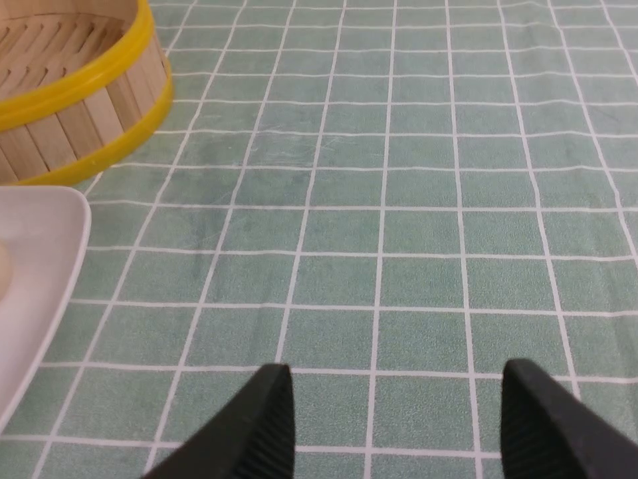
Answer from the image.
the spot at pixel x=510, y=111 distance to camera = 0.430 meters
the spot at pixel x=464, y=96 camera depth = 0.449 meters
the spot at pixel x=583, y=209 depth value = 0.353 meters
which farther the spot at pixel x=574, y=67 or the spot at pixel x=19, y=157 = The spot at pixel x=574, y=67
